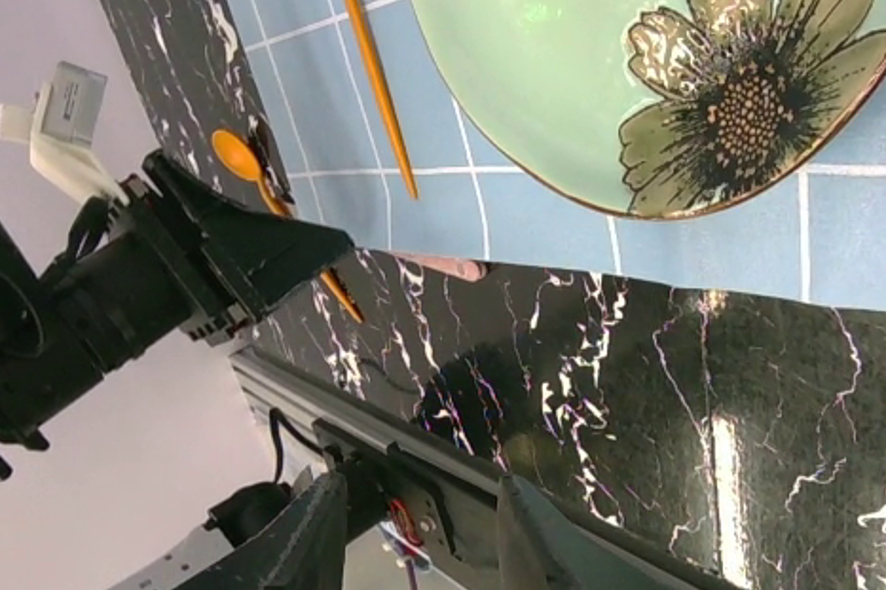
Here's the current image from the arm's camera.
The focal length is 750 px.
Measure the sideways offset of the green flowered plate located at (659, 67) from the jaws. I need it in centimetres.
Estimate: 7.9 centimetres right.
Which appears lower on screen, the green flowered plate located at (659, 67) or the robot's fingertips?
In the camera image, the robot's fingertips appear lower than the green flowered plate located at (659, 67).
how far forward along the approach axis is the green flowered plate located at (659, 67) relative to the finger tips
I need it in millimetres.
Around 157 millimetres to go.
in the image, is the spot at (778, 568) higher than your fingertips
No.
